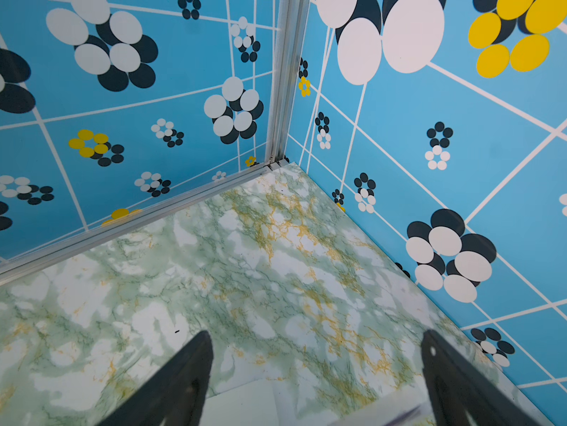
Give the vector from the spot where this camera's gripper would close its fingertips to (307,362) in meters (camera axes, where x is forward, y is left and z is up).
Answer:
(0.281, -0.028, -0.170)

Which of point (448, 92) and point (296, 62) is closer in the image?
point (448, 92)

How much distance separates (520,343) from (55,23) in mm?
775

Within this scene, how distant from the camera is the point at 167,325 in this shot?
1.236 feet

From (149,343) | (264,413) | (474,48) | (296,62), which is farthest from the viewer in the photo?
(296,62)

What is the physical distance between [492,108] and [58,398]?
2.062ft

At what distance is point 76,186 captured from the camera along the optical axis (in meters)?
0.451

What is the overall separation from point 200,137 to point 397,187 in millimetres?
424

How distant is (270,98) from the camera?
581 millimetres

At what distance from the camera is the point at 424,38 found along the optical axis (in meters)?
0.309

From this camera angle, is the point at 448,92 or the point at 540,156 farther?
the point at 448,92

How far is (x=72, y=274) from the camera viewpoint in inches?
15.84

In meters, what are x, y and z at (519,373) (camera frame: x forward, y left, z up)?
(0.374, -0.413, -0.263)

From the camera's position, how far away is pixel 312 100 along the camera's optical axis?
0.526 meters

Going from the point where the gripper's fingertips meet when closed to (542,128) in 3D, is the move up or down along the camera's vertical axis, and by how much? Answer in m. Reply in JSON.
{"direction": "up", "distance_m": 0.142}

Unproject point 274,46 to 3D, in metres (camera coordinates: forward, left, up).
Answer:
(0.493, 0.017, 0.323)

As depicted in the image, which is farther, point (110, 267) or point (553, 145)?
point (110, 267)

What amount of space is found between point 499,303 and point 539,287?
0.067 meters

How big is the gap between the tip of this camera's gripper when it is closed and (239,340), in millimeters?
324

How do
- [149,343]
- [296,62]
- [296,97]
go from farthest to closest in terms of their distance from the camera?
[296,97]
[296,62]
[149,343]

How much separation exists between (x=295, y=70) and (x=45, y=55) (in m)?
0.390

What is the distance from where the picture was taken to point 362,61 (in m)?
0.396

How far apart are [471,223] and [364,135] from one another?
232 mm

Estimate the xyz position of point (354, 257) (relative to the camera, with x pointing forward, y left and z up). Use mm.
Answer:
(500, -157, -88)

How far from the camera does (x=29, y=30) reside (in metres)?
0.300

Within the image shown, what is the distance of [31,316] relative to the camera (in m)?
0.366

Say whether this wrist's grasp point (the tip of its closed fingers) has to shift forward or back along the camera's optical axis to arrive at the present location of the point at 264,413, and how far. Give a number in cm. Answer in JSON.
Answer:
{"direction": "forward", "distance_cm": 24.0}
